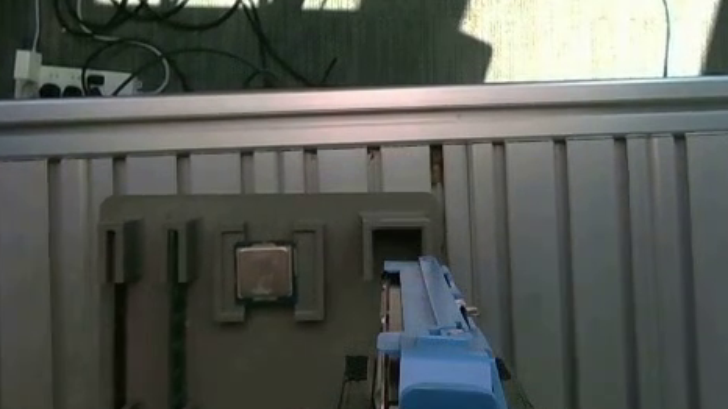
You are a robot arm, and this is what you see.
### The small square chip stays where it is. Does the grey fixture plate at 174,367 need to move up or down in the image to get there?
Up.

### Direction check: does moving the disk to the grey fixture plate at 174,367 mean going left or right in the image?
Left.

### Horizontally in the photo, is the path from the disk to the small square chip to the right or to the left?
Left.

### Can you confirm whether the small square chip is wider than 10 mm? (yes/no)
Yes.

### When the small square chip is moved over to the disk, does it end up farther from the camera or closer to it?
Closer.

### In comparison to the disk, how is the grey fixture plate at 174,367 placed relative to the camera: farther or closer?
Farther.

